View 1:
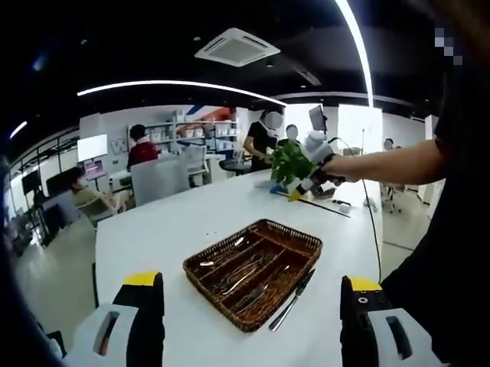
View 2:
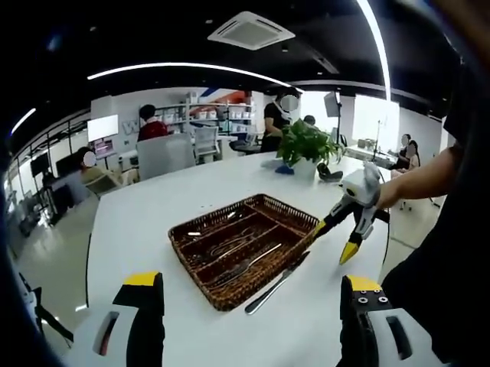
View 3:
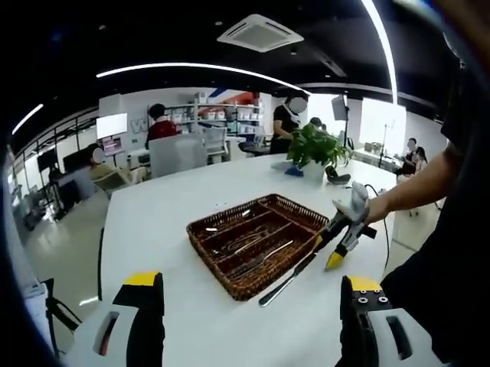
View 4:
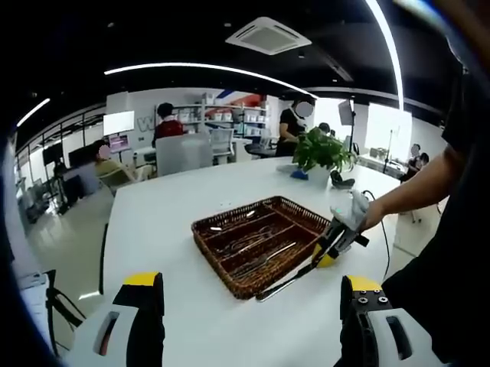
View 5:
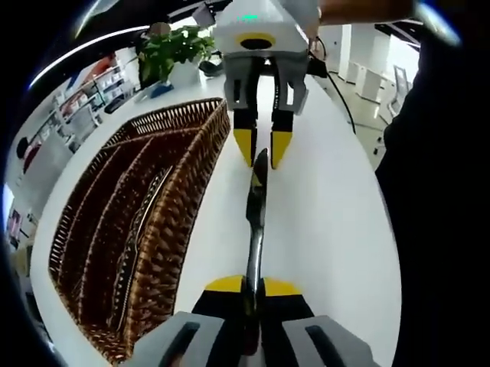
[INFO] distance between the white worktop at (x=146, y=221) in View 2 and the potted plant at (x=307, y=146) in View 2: 79.6 cm
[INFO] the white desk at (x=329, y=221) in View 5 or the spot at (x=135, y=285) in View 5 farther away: the white desk at (x=329, y=221) in View 5
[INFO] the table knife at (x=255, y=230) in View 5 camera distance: 13.4 cm
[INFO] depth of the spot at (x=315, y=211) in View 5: 14.9 cm
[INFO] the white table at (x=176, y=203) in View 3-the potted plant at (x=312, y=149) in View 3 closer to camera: the white table
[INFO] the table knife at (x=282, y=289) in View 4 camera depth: 29.9 cm
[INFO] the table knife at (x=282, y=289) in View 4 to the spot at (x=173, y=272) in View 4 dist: 24.6 cm
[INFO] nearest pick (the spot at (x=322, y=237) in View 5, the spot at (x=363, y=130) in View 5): the spot at (x=322, y=237) in View 5
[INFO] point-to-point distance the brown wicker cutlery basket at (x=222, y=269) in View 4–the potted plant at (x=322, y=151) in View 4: 75.5 cm
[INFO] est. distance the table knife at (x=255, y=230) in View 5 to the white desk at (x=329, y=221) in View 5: 7.1 cm
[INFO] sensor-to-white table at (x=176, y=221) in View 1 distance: 68.6 cm
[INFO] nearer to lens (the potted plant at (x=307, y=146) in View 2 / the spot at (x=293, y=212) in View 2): the spot at (x=293, y=212) in View 2
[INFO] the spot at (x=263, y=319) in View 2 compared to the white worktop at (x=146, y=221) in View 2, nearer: the spot at (x=263, y=319) in View 2
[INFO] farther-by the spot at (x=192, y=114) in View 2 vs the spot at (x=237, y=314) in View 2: 436.9 cm
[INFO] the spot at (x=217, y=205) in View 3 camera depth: 62.0 cm
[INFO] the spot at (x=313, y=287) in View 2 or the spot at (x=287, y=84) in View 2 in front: the spot at (x=313, y=287) in View 2
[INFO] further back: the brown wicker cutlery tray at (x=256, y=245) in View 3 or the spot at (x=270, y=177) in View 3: the spot at (x=270, y=177) in View 3
